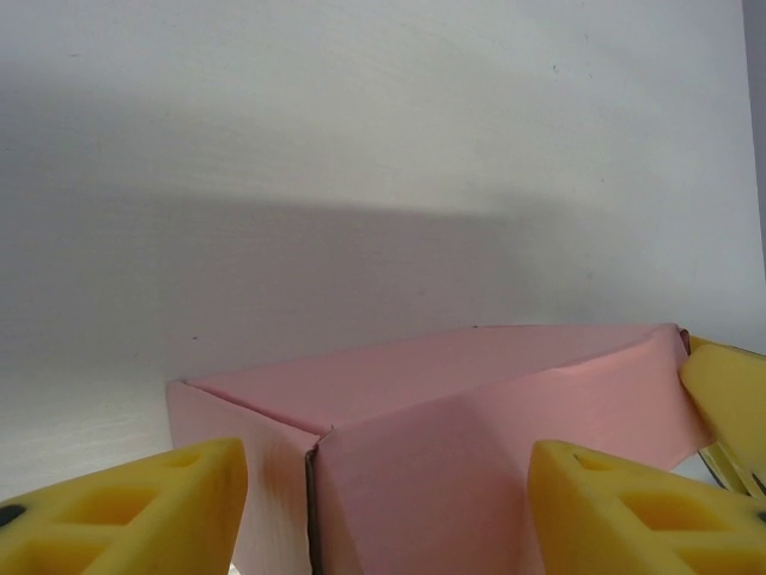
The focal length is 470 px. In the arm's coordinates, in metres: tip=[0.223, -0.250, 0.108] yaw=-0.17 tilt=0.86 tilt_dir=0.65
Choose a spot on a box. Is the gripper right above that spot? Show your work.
Box: pixel (479, 407)
Going straight down, the gripper lands at: (389, 461)
Error right in the image ≈ 0.018 m
Error up in the image ≈ 0.010 m
Image right, in the arm's axes = (cos(yaw), sin(yaw)) = (cos(-0.17), sin(-0.17)) = (0.986, -0.169)
Image up, in the arm's axes = (-sin(yaw), cos(yaw)) = (0.169, 0.986)
Move = error right * image right + error up * image up = 0.018 * (0.986, -0.169) + 0.010 * (0.169, 0.986) = (0.019, 0.007) m
New position = tip + move = (0.223, -0.250) + (0.019, 0.007) = (0.242, -0.243) m
Distance to move = sqrt(0.019^2 + 0.007^2) = 0.02025 m
Lined up (within 0.02 m)? 0.02025 >= 0.02, so no
